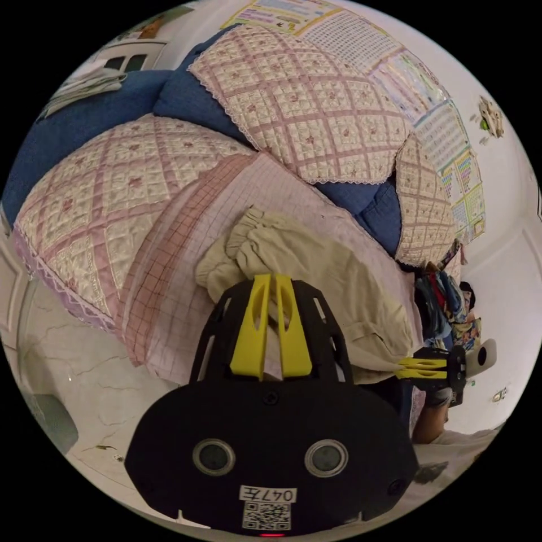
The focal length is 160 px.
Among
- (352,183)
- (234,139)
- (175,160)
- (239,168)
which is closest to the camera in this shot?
(175,160)

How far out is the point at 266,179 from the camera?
56.3 centimetres

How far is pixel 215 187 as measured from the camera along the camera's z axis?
402 mm

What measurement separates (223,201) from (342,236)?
579mm

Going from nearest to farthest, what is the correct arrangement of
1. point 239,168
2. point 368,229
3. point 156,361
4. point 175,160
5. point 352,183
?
point 156,361, point 175,160, point 239,168, point 352,183, point 368,229

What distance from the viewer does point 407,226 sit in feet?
2.99

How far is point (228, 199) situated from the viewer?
16.11 inches

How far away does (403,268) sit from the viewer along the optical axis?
3.984 ft

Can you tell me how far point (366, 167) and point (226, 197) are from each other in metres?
0.82

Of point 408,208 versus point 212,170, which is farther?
point 408,208

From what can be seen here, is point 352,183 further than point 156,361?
Yes

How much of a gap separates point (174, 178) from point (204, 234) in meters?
0.24

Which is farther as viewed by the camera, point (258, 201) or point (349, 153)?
point (349, 153)

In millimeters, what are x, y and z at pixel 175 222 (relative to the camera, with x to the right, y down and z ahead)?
(-219, -118, 303)

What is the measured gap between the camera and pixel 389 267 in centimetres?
99.0

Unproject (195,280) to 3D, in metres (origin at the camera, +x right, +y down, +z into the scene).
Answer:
(-0.149, 0.009, 0.282)

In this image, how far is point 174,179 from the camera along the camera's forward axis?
35.5 cm

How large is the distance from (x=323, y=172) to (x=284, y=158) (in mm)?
214

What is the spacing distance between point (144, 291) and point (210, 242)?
0.559 feet

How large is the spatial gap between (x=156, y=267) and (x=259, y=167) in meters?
0.57

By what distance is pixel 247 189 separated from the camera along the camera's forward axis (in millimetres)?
468

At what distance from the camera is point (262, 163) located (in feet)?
1.98

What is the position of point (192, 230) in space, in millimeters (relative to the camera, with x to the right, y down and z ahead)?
(-179, -101, 317)
